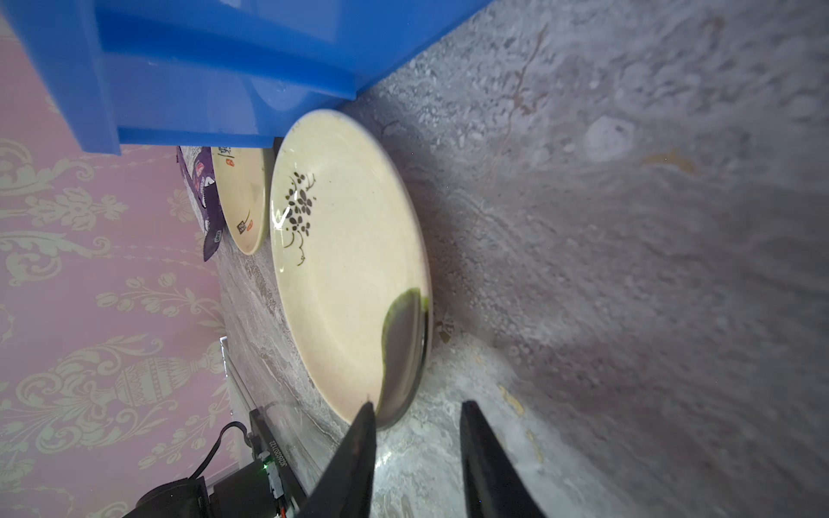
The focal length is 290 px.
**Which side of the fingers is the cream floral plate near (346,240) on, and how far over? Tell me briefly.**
Something like 0.04m left.

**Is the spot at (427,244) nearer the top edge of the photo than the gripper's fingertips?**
Yes.

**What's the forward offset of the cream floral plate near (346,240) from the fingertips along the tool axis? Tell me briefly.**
I'd say 0.09m.

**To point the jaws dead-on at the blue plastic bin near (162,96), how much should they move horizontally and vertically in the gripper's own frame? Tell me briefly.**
0.09m left and 0.09m up, roughly.

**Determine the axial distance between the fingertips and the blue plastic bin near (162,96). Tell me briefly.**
I'd say 0.05m.

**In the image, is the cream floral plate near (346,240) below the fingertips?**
No.

